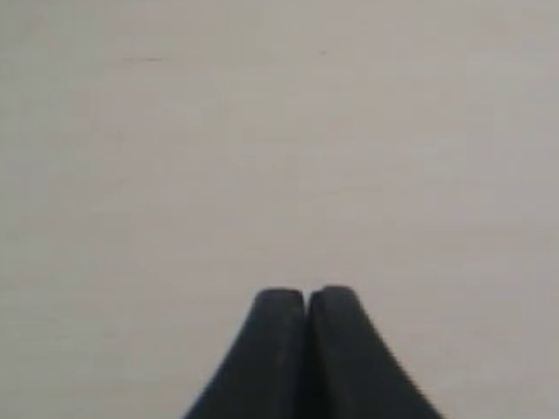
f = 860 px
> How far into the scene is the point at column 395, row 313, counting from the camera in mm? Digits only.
371
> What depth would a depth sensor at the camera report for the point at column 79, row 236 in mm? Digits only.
422
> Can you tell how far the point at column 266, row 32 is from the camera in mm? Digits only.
585
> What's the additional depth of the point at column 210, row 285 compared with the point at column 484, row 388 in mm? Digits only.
52
